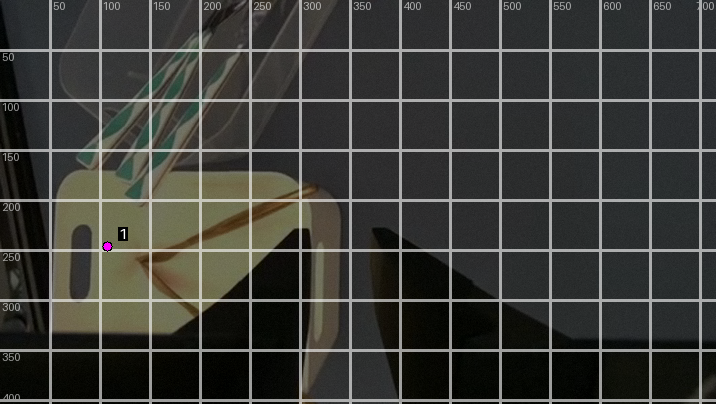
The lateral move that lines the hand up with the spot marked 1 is 16.1 centimeters to the left.
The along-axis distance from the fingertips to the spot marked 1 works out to 20.4 centimeters.
